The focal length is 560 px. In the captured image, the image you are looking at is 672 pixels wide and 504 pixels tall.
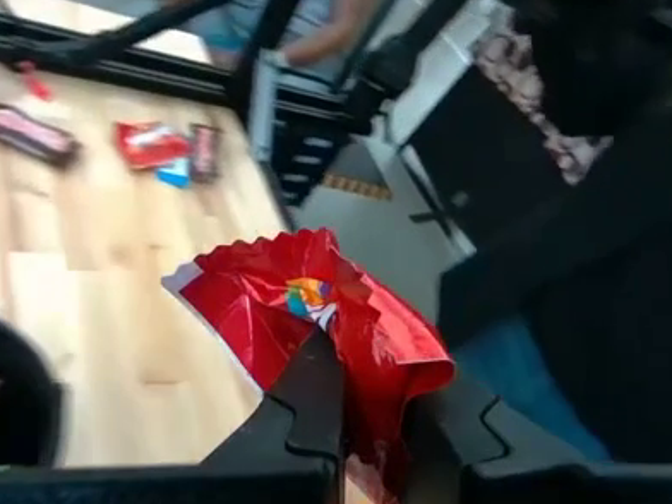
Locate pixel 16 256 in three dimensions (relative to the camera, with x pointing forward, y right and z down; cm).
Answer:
(48.0, -28.4, 0.4)

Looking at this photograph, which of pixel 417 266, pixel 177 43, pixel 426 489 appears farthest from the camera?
pixel 417 266

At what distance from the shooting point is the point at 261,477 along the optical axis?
0.04 m

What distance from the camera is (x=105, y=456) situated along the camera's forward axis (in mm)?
413

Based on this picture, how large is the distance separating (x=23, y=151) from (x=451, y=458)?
0.61 metres

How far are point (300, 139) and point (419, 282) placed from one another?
152.0 cm

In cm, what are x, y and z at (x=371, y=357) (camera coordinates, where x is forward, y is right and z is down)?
(8.8, 0.5, 1.7)

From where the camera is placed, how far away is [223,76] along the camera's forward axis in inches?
32.38

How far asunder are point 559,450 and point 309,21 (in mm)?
1516

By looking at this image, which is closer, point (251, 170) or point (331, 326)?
point (331, 326)

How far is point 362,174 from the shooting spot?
2653 millimetres

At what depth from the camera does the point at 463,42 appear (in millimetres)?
2823

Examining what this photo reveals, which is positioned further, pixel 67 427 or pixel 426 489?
pixel 67 427

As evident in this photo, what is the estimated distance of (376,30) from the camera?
149.9 cm

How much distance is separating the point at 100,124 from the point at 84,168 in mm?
85

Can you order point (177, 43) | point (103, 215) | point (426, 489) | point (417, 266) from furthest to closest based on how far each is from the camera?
1. point (417, 266)
2. point (177, 43)
3. point (103, 215)
4. point (426, 489)

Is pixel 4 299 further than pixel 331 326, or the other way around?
pixel 4 299

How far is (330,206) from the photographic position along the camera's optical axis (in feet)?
7.71

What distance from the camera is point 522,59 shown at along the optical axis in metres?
2.50

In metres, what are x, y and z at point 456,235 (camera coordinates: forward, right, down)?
(2.743, 0.587, -0.079)

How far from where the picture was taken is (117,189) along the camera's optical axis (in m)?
0.60

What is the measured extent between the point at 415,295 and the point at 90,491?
89.32 inches

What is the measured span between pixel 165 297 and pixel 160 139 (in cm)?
22.4
